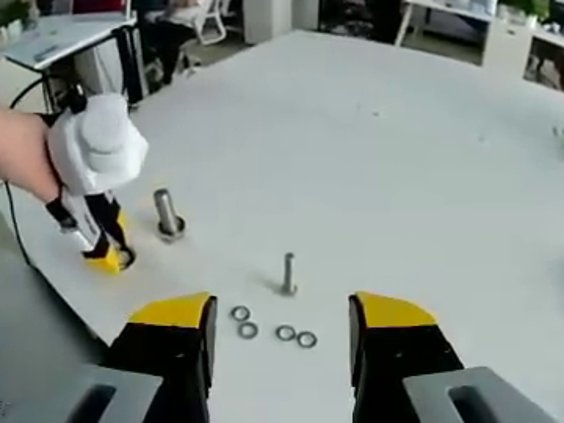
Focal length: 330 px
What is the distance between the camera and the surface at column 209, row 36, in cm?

Approx. 254.2 cm

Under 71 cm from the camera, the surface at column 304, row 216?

Yes

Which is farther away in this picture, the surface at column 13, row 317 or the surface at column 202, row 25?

The surface at column 202, row 25

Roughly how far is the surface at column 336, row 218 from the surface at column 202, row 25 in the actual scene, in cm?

Approx. 259.2 cm

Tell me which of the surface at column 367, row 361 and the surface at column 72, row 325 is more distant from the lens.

The surface at column 72, row 325

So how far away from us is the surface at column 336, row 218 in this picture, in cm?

Approx. 40.6 cm

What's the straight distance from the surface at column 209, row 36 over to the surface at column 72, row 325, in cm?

Approx. 281.8 cm

